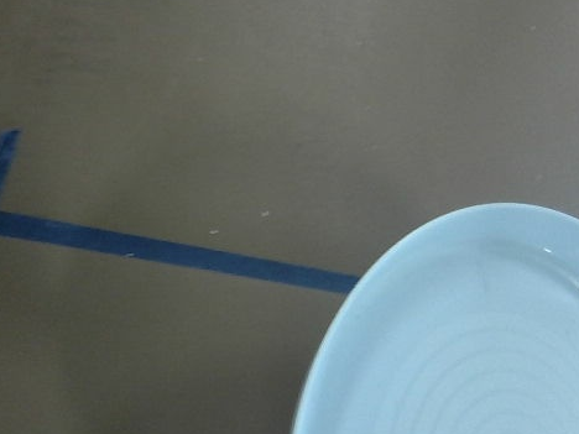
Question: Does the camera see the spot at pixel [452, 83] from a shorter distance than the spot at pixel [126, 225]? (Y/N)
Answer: N

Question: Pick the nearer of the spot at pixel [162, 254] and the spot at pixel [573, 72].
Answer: I'd say the spot at pixel [162, 254].

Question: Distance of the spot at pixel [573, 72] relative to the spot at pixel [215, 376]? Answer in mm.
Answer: It's about 306 millimeters.

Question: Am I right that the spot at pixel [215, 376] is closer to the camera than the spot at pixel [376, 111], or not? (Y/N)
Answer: Y

